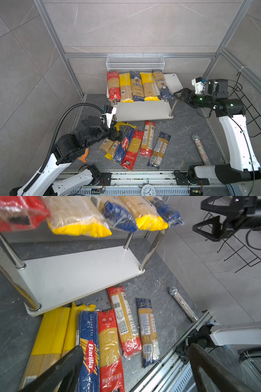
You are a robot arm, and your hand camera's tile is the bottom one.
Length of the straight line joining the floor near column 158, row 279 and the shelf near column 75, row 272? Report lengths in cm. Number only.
48.3
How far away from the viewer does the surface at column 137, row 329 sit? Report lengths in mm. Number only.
498
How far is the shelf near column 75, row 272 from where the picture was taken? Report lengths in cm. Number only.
45.2
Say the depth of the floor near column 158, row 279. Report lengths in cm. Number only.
71.2
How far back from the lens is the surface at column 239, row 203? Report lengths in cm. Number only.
20.2
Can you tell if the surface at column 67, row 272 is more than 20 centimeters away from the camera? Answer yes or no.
yes
